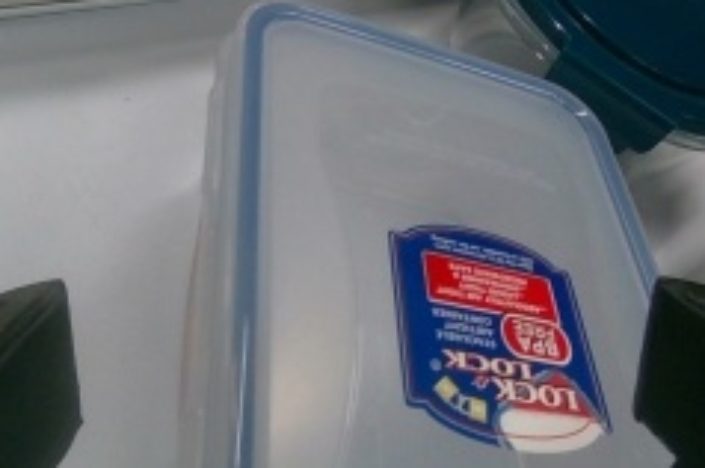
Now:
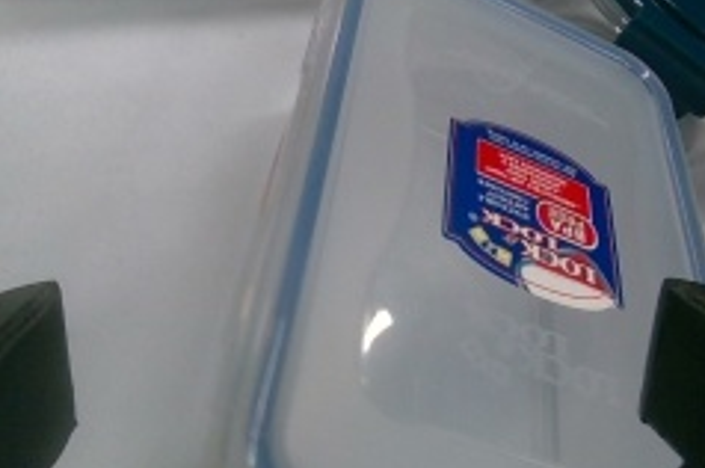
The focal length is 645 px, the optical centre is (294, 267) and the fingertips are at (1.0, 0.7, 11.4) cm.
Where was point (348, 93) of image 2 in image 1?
[263, 216]
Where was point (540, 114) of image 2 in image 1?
[482, 193]
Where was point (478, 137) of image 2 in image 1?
[422, 250]
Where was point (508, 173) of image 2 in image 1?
[462, 289]
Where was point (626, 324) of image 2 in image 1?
[618, 451]
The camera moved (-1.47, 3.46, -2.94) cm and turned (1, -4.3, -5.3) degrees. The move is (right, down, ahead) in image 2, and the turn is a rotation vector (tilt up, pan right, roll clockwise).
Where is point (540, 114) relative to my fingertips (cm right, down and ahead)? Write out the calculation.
Same point in image 1: (482, 193)
Lens distortion: small
Without the rotation = (482, 193) rotated by (-1, 4.3, 5.3) degrees = (541, 223)
Disparity in y = 223 - 114 = 109 px
Pixels from centre = 223 - 267 = -44 px
Depth = (focal length × move down - pixels from centre × move ahead) / disparity = (645 × 3.46 - (-44) × (-2.94)) / 109 = (2231.7 - 129.36) / 109 = 2102.34 / 109 = 19.3 cm
Right of the camera = (x - centre x) × depth / focal length = (540 - 294) × 19.3 / 645 = 7.4 cm
Down from the camera = (y - centre y) × depth / focal length = (114 - 267) × 19.3 / 645 = -4.6 cm
From the fingertips = (right, down, depth) - fingertips = (7.4, -4.6, 19.3) - (1.0, 0.7, 11.4) = (6.4, -5.3, 7.9) cm
Would the fingertips close on that exact spot? no
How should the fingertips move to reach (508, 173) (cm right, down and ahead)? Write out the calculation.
Same point in image 1: (462, 289)
Lens distortion: small
Without the rotation = (462, 289) rotated by (-1, 4.3, 5.3) degrees = (512, 319)
Disparity in y = 319 - 173 = 146 px
Pixels from centre = 319 - 267 = 52 px
Depth = (focal length × move down - pixels from centre × move ahead) / disparity = (645 × 3.46 - 52 × (-2.94)) / 146 = (2231.7 - (-152.88)) / 146 = 2384.58 / 146 = 16.3 cm
Right of the camera = (x - centre x) × depth / focal length = (508 - 294) × 16.3 / 645 = 5.4 cm
Down from the camera = (y - centre y) × depth / focal length = (173 - 267) × 16.3 / 645 = -2.4 cm
From the fingertips = (right, down, depth) - fingertips = (5.4, -2.4, 16.3) - (1.0, 0.7, 11.4) = (4.4, -3.1, 4.9) cm
Would the fingertips close on that exact spot? no
